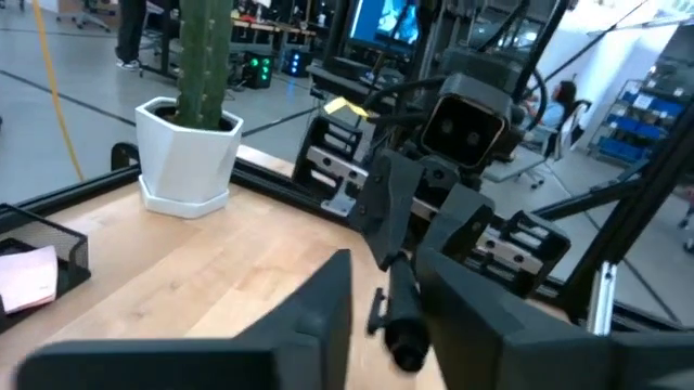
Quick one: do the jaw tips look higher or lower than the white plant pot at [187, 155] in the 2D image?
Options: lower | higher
lower
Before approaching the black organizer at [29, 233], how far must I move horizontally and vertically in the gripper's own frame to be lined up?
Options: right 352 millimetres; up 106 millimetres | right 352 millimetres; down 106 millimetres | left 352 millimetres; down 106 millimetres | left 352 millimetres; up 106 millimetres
left 352 millimetres; down 106 millimetres
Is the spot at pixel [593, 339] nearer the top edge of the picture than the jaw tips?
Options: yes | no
no
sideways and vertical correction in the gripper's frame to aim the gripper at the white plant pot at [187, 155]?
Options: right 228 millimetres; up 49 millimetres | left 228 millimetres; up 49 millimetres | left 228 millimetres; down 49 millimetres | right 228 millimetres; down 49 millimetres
left 228 millimetres; down 49 millimetres
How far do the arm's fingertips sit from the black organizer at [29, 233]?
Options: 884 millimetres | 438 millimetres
438 millimetres
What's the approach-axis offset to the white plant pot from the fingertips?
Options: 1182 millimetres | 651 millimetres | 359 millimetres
359 millimetres
